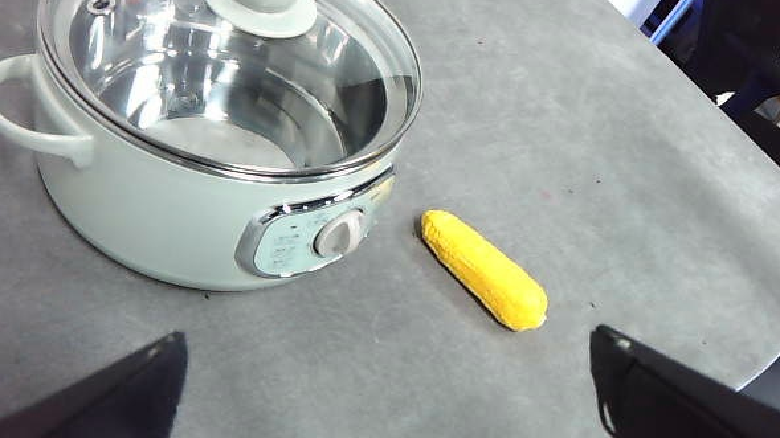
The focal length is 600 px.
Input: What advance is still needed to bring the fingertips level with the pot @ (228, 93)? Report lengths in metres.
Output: Something like 0.398 m.
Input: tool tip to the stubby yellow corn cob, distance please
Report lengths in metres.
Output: Approximately 0.370 m.
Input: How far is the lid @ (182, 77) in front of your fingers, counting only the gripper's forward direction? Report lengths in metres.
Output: I'd say 0.377 m.
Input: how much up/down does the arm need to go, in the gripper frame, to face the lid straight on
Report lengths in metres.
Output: Around 0.016 m up, I think.
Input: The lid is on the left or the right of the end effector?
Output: I'd say left.
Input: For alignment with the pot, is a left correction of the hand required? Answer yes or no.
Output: yes
